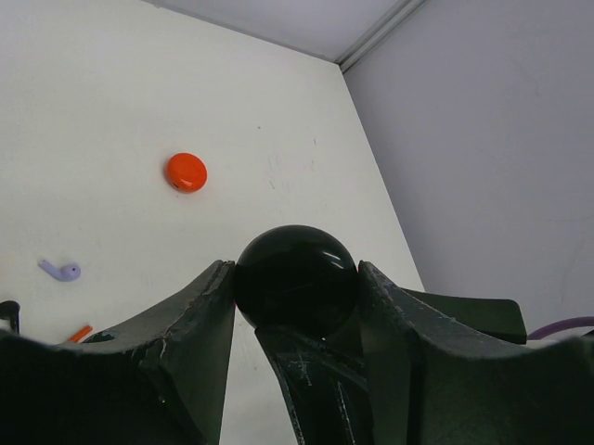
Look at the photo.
Quick one: depth of the spot at pixel (x=491, y=38)? I need it in millimeters.

around 609 mm

Quick one: depth of the spot at pixel (x=342, y=61)? I need it in millimeters.

around 806 mm

Quick one: depth of the spot at pixel (x=250, y=304)? I need it in millimeters.

around 138 mm

Quick one: depth of the spot at pixel (x=377, y=154)? I need it in millimeters.

around 784 mm

